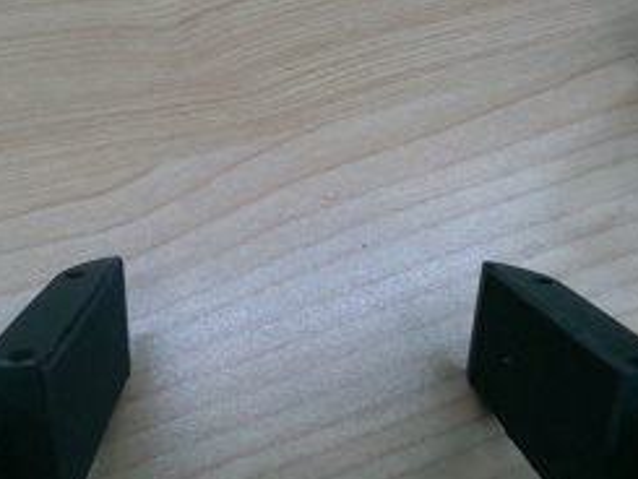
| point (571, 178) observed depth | 141 millimeters. |
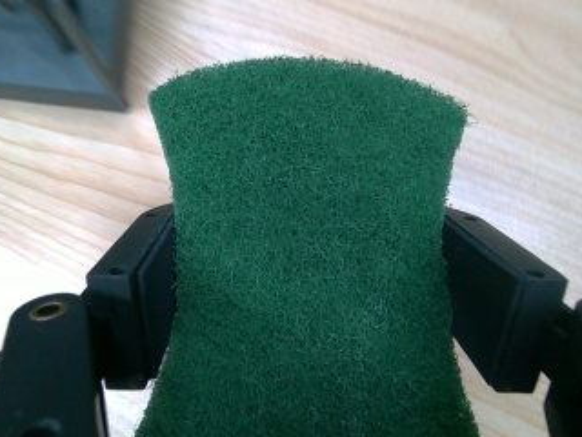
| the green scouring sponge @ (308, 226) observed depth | 78 millimeters. |
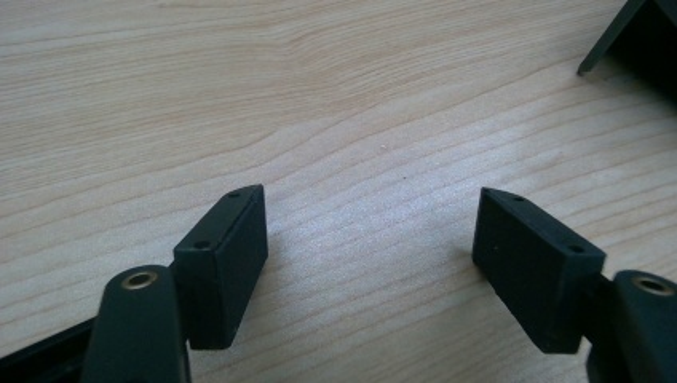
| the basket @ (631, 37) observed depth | 160 millimeters. |
